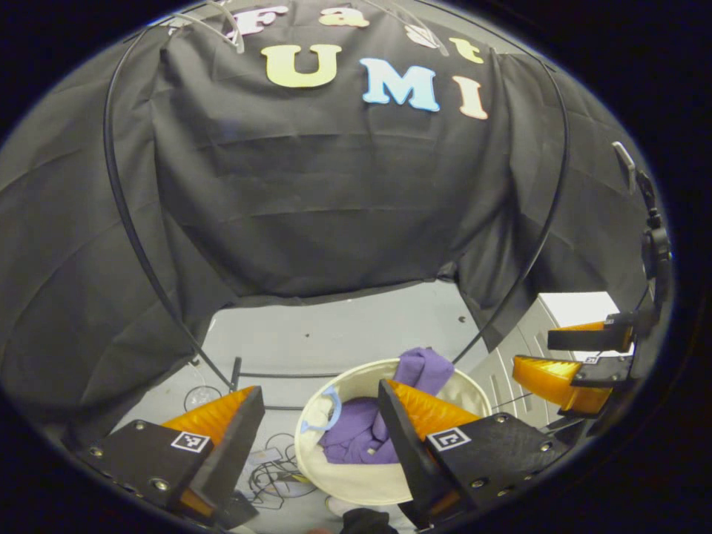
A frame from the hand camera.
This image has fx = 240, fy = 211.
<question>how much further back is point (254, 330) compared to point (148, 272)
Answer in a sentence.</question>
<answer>Taking point (148, 272) as the reference, point (254, 330) is farther away by 0.614m.</answer>
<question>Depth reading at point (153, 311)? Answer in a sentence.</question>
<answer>Relative to the camera, point (153, 311) sits at a depth of 0.606m.</answer>
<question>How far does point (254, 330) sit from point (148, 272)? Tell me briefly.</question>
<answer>A string stretched from point (148, 272) to point (254, 330) would measure 0.700m.</answer>
